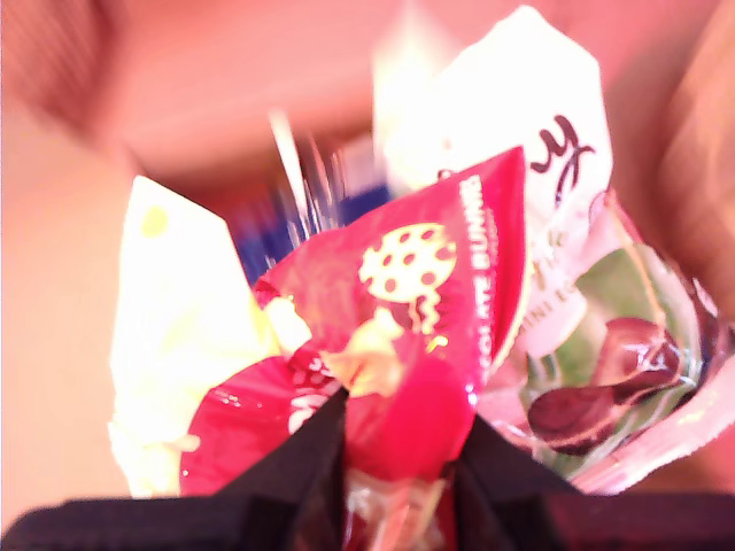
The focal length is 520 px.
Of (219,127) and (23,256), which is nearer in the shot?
(23,256)

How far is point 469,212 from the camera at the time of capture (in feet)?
0.312

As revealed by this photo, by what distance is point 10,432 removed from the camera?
0.261 metres

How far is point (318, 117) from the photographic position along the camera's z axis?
335 millimetres

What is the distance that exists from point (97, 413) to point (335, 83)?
24.1 cm

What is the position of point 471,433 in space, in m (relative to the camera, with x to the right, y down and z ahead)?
(0.018, 0.028, 0.097)

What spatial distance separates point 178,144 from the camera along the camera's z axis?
33.5cm

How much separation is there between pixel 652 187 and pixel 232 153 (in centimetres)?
25.5

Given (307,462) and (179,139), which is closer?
(307,462)

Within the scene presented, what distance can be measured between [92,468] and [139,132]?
0.678 ft

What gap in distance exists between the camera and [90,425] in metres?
0.259

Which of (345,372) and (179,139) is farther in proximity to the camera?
(179,139)

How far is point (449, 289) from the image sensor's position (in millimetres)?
89

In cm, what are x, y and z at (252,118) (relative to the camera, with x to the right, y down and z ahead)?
(-8.0, -10.6, 33.8)

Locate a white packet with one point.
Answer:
(517, 126)

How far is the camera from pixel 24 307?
279 mm

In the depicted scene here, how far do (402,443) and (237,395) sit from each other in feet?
0.149

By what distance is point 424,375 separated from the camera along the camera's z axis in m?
0.086
